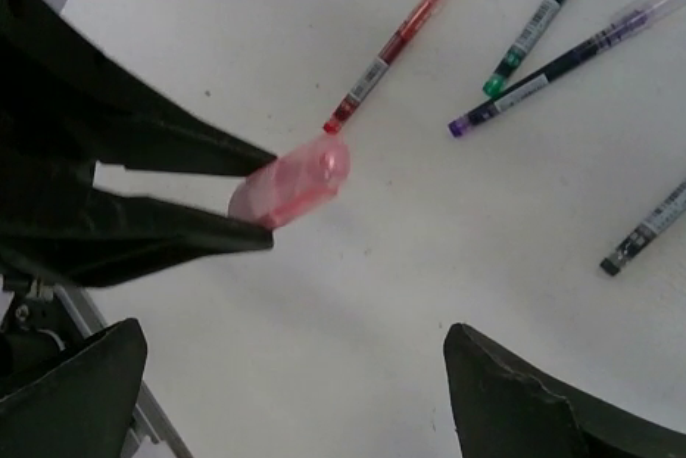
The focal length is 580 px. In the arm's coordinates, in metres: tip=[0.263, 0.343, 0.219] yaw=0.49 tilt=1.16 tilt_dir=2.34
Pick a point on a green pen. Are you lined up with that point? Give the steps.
Green pen: at (551, 5)
Going straight down, the gripper lands at: (505, 361)
Offset right in the picture ≈ 0.041 m
Offset up in the picture ≈ 0.191 m
Picture right, in the arm's axes = (cos(yaw), sin(yaw)) = (cos(0.49), sin(0.49)) = (0.882, 0.471)
Picture up, in the arm's axes = (-sin(yaw), cos(yaw)) = (-0.471, 0.882)
Move = offset right · picture right + offset up · picture up = 0.041 · (0.882, 0.471) + 0.191 · (-0.471, 0.882) = (-0.054, 0.188) m
Goal = tip + move = (0.263, 0.343) + (-0.054, 0.188) = (0.209, 0.531) m
Length of the move = √((-0.054)² + 0.188²) = 0.196 m
Lined up (within 0.02 m)? 0.196 ≥ 0.02, so no
